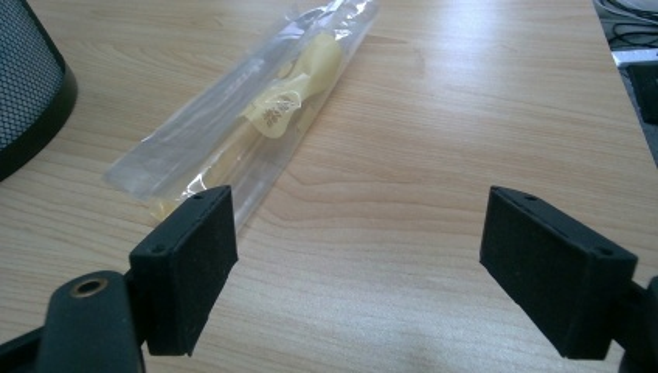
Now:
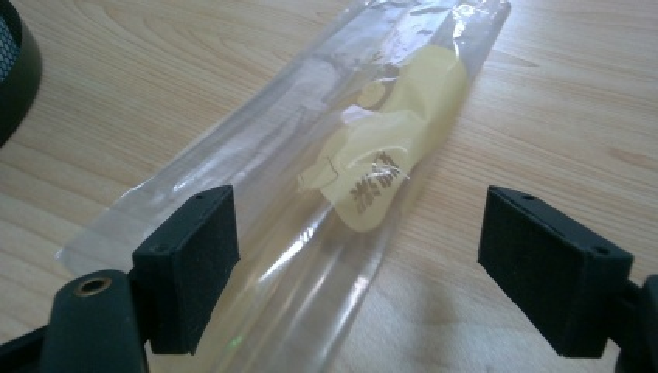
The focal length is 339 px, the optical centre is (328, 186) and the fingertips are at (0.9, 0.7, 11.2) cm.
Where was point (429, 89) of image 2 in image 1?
[314, 59]
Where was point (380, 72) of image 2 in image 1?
[292, 56]
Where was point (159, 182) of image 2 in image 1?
[156, 137]
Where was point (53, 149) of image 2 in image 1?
[90, 128]
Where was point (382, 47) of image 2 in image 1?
[296, 43]
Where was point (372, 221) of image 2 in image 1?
[278, 132]
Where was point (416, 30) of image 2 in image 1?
[315, 28]
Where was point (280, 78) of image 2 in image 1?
[231, 72]
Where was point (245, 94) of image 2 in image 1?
[209, 83]
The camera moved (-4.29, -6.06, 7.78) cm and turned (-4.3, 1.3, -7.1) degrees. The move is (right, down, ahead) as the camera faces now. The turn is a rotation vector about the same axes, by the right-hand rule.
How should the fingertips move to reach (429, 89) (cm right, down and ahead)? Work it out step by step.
In image 1: (314, 59)
Lens distortion: small
Without the rotation = (314, 59) rotated by (4.3, -1.3, 7.1) degrees = (324, 28)
Disparity in x = 324 - 429 = -105 px
Pixels from centre = 324 - 328 = -4 px
Depth = (focal length * move right - pixels from centre * move ahead) / disparity = (339 * (-4.29) - (-4) * 7.78) / (-105) = (-1454.31 - (-31.12)) / (-105) = -1423.19 / (-105) = 13.6 cm
Right of the camera = (x - centre x) * depth / focal length = (429 - 328) * 13.6 / 339 = 4.1 cm
Down from the camera = (y - centre y) * depth / focal length = (89 - 186) * 13.6 / 339 = -3.9 cm
From the fingertips = (right, down, depth) - fingertips = (4.1, -3.9, 13.6) - (0.9, 0.7, 11.2) = (3.2, -4.6, 2.4) cm
Is that point where the fingertips would close? no
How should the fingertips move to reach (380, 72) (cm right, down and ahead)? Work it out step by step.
In image 1: (292, 56)
Lens distortion: small
Without the rotation = (292, 56) rotated by (4.3, -1.3, 7.1) degrees = (301, 22)
Disparity in x = 301 - 380 = -79 px
Pixels from centre = 301 - 328 = -27 px
Depth = (focal length * move right - pixels from centre * move ahead) / disparity = (339 * (-4.29) - (-27) * 7.78) / (-79) = (-1454.31 - (-210.06)) / (-79) = -1244.25 / (-79) = 15.8 cm
Right of the camera = (x - centre x) * depth / focal length = (380 - 328) * 15.8 / 339 = 2.4 cm
Down from the camera = (y - centre y) * depth / focal length = (72 - 186) * 15.8 / 339 = -5.3 cm
From the fingertips = (right, down, depth) - fingertips = (2.4, -5.3, 15.8) - (0.9, 0.7, 11.2) = (1.5, -6.0, 4.6) cm
Is that point where the fingertips would close? no
